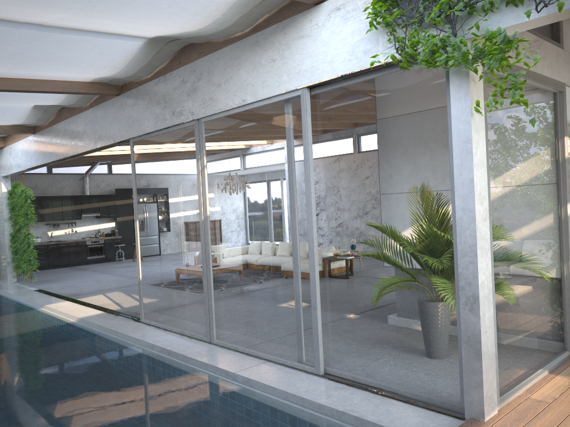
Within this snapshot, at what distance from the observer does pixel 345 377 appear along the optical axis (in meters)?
4.56

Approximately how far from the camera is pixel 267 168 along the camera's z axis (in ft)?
16.7

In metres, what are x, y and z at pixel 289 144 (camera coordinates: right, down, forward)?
(0.04, -0.67, 4.84)

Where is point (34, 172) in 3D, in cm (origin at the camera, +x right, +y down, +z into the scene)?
(-797, -132, 1570)

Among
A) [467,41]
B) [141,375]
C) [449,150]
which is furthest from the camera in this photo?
[141,375]

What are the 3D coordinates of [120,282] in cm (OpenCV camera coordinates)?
(-388, 164, 1165)

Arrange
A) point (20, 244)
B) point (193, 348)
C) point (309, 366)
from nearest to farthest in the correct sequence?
point (309, 366)
point (193, 348)
point (20, 244)

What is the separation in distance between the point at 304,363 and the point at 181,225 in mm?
2534

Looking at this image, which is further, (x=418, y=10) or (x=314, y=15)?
(x=314, y=15)

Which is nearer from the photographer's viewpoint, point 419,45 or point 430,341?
point 419,45

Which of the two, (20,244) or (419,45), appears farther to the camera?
(20,244)

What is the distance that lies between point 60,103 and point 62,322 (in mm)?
3597

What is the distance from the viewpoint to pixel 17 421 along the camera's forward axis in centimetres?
414

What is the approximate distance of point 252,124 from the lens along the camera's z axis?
5.24 meters

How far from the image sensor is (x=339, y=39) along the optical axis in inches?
169

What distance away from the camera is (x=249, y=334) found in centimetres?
546

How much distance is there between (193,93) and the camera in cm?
600

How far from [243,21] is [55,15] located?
68.9 inches

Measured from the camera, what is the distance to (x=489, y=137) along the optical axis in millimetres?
3770

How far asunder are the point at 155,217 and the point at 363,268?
3.59 m

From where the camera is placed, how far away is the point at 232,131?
18.0 ft

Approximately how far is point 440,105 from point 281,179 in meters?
1.78

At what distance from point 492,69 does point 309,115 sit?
6.00ft
